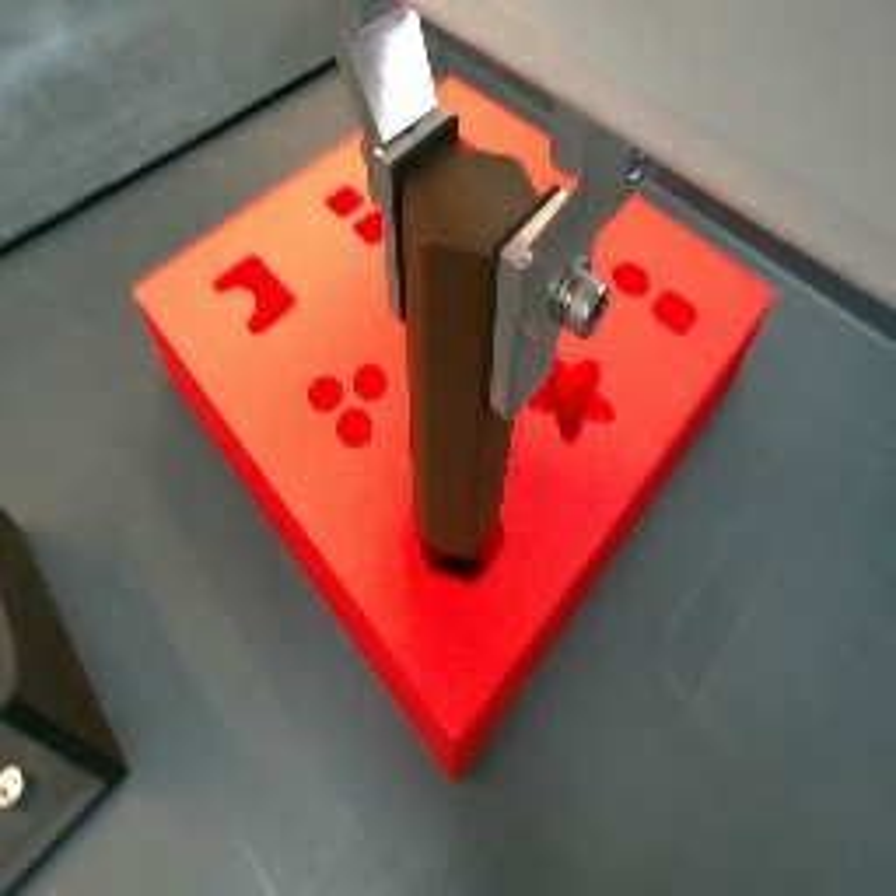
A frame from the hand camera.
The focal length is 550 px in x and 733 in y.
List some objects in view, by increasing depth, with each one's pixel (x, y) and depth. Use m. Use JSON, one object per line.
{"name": "black plastic part", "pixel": [54, 729], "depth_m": 0.176}
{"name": "red shape sorting board", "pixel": [274, 327], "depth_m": 0.258}

